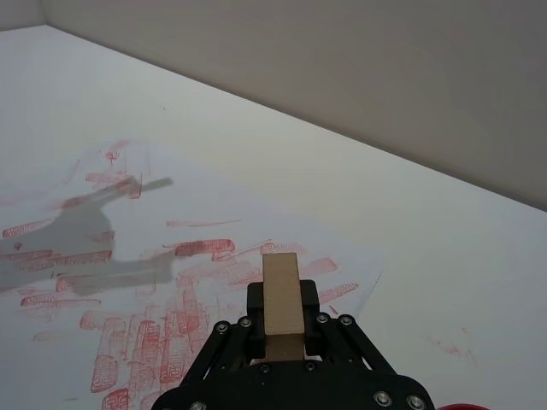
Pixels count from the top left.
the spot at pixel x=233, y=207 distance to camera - 0.272 m
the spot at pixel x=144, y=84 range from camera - 0.446 m
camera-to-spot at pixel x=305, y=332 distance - 0.141 m
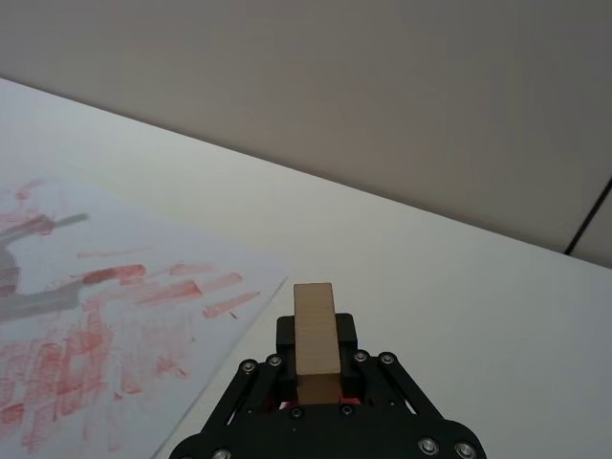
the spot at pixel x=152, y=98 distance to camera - 0.482 m
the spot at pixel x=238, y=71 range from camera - 0.416 m
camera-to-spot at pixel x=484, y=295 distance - 0.284 m
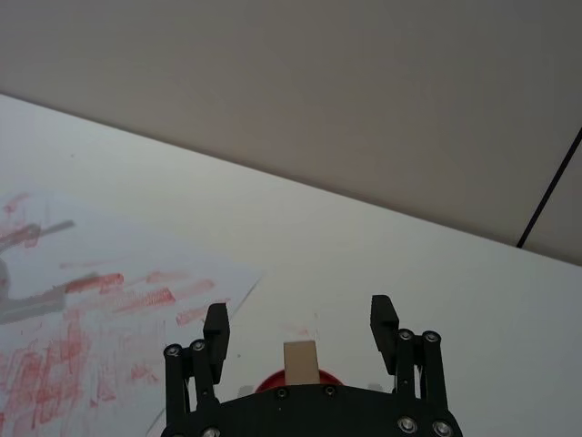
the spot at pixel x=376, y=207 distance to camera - 0.376 m
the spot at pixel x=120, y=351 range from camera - 0.232 m
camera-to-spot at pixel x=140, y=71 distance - 0.455 m
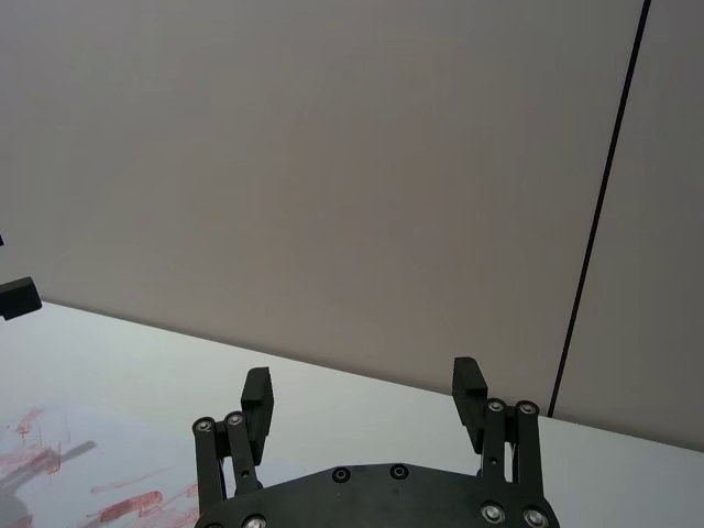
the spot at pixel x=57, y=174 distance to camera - 0.551 m
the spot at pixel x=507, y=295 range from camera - 0.441 m
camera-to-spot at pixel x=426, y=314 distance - 0.469 m
